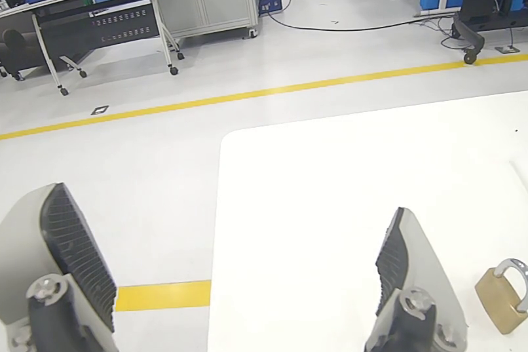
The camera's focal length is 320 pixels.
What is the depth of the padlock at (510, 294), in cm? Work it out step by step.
Actual span ≈ 4.4 cm
Endpoints: (493, 267), (526, 318)
Apparent span = √((526 − 493)² + (318 − 267)²) = 61 px
Depth = focal length × actual span / apparent span = 320 × 4.4 / 61 = 23.1 cm
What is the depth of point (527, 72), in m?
1.836
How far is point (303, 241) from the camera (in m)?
0.348
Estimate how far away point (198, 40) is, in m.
3.327
